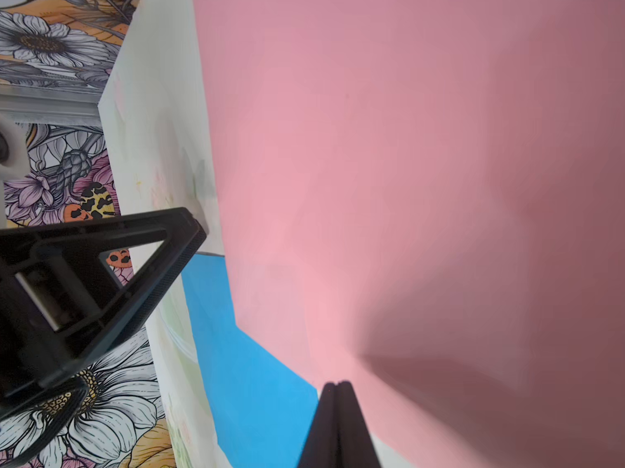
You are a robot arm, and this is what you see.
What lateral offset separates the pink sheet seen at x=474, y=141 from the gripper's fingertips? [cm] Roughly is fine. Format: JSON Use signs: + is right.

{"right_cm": 3}

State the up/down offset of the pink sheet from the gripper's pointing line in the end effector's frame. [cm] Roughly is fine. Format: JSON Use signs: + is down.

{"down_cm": -8}

